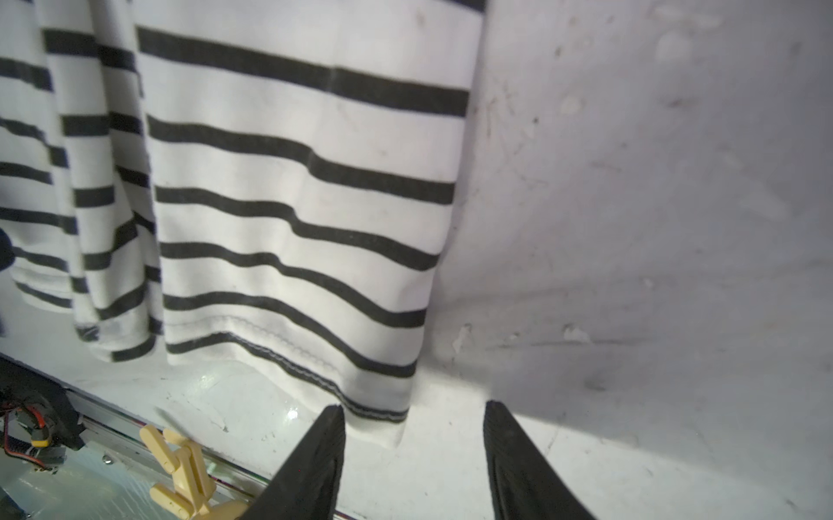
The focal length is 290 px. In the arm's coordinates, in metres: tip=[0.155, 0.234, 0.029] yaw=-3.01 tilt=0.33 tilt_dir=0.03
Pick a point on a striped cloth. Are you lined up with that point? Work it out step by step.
Striped cloth: pixel (232, 145)
Going straight down, the gripper lands at: (412, 409)
Offset right in the image ~ -0.047 m
Offset up in the image ~ 0.077 m
Image right, in the arm's axes = (cos(yaw), sin(yaw)) = (cos(-3.01), sin(-3.01)) = (-0.991, -0.131)
Image up, in the arm's axes = (-sin(yaw), cos(yaw)) = (0.131, -0.991)
Move = offset right * image right + offset up * image up = -0.047 * (-0.991, -0.131) + 0.077 * (0.131, -0.991) = (0.057, -0.070) m
Goal = tip + move = (0.155, 0.234) + (0.057, -0.070) = (0.212, 0.164) m
Distance to move = sqrt(0.057**2 + (-0.070)**2) = 0.090 m
Lined up (within 0.02 m)? 0.090 >= 0.02, so no
